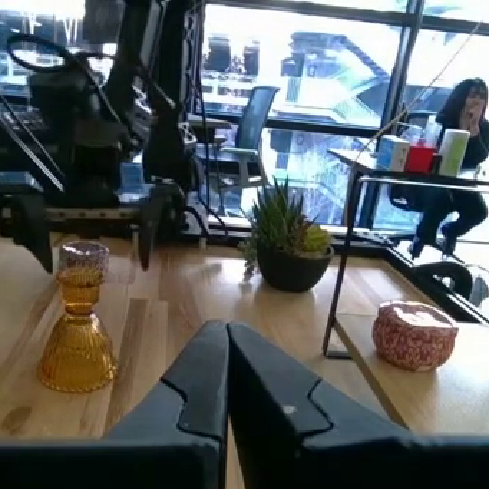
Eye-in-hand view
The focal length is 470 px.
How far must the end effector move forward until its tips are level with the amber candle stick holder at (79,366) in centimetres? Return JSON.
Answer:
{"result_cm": 23.3}
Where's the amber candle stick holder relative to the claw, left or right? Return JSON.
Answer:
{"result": "left"}
